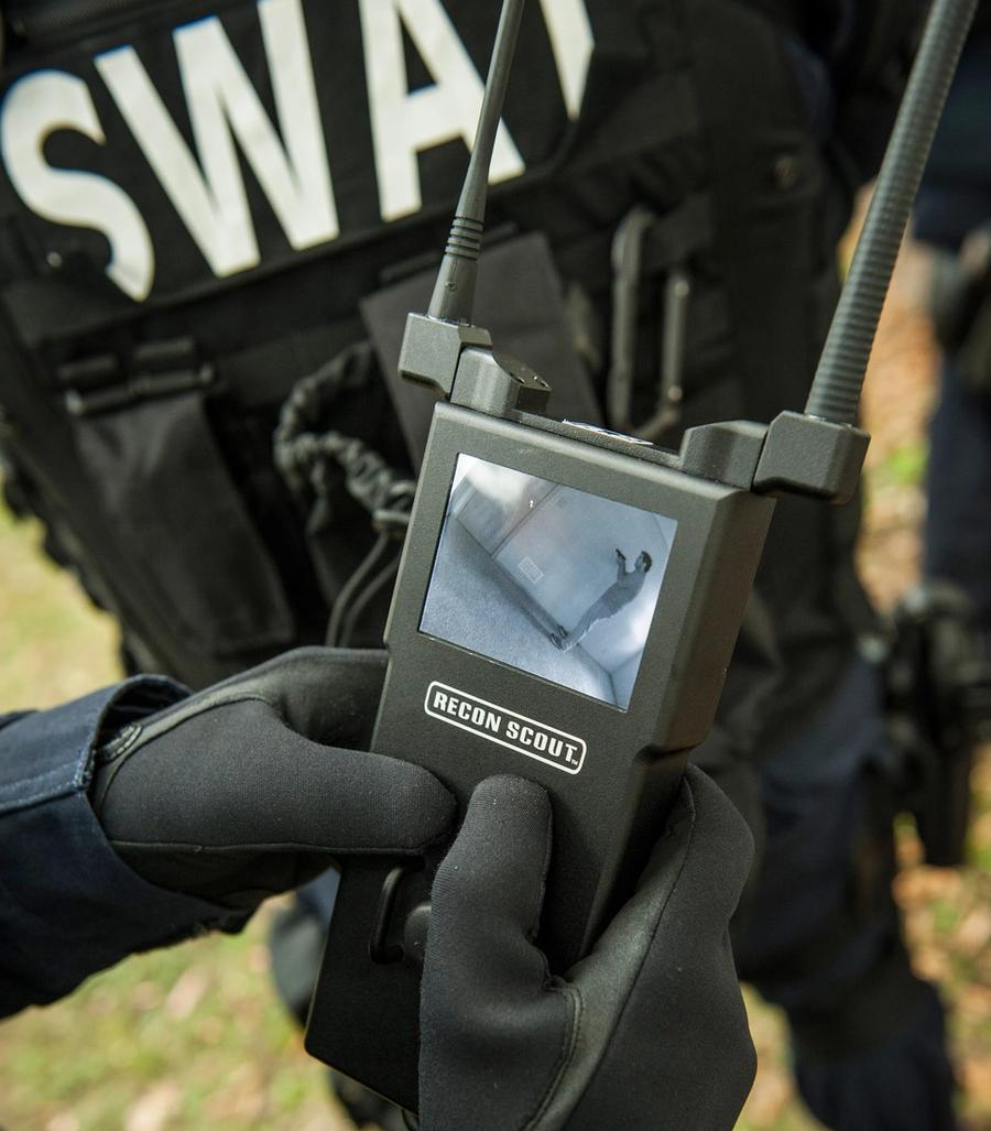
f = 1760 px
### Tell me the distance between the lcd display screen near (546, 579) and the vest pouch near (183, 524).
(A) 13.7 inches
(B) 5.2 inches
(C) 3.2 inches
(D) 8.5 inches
D

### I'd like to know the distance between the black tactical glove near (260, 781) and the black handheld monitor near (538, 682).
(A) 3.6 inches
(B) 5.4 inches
A

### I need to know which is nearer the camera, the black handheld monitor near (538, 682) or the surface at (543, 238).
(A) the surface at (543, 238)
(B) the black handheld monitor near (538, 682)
B

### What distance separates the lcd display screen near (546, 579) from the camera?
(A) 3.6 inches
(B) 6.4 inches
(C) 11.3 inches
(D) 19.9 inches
D

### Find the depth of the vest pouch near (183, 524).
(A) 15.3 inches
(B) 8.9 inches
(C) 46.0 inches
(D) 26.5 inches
D

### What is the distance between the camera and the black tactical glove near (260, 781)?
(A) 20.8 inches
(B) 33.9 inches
A

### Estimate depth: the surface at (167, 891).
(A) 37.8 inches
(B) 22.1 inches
B

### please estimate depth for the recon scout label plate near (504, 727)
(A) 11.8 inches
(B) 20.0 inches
B

